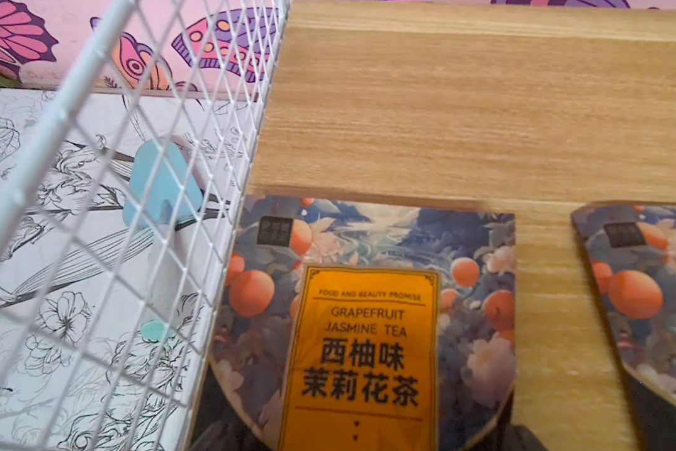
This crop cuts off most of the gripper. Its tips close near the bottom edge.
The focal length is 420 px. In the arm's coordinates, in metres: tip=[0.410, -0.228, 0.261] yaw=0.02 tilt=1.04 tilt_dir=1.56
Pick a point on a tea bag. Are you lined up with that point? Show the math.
Tea bag: pixel (361, 336)
Going straight down, the gripper lands at: (371, 448)
Offset right in the picture ≈ -0.004 m
Offset up in the picture ≈ 0.022 m
Picture right, in the arm's axes = (cos(yaw), sin(yaw)) = (cos(0.02), sin(0.02)) = (1.000, 0.020)
Picture up, in the arm's axes = (-sin(yaw), cos(yaw)) = (-0.020, 1.000)
Move = offset right · picture right + offset up · picture up = -0.004 · (1.000, 0.020) + 0.022 · (-0.020, 1.000) = (-0.004, 0.022) m
Target = tip + move = (0.410, -0.228) + (-0.004, 0.022) = (0.406, -0.206) m
Distance to move = √((-0.004)² + 0.022²) = 0.022 m
Lined up (within 0.02 m)? 0.022 ≥ 0.02, so no
